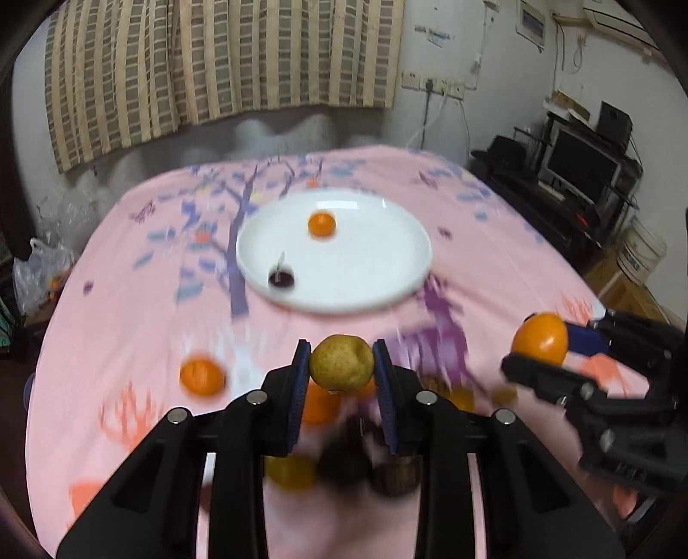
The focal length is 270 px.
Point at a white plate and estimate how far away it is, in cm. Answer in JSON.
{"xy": [378, 258], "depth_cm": 35.5}
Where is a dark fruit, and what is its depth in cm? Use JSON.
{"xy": [282, 277], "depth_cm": 28.8}
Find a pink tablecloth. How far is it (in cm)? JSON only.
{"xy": [494, 241], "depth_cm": 40.0}
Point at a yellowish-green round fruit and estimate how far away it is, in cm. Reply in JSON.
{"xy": [342, 365], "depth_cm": 10.2}
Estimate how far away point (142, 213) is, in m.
0.408
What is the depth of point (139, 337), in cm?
23.9
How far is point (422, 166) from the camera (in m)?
0.606
